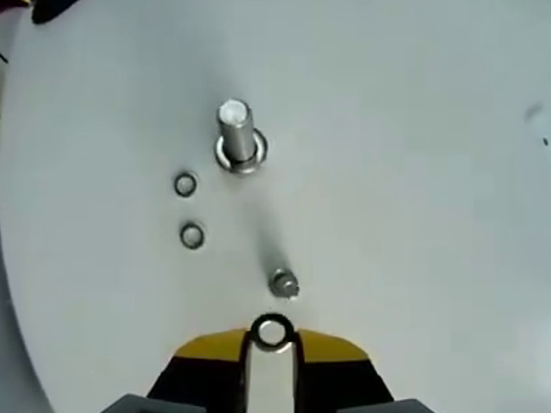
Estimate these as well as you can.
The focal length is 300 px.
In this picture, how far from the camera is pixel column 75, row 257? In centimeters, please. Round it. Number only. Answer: 19
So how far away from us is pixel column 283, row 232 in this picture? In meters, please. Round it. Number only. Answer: 0.20
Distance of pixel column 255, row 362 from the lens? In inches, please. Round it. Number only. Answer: 7
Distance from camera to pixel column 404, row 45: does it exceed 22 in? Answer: No
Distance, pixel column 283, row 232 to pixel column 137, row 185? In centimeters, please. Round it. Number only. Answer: 11
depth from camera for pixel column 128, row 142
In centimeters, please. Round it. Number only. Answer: 21
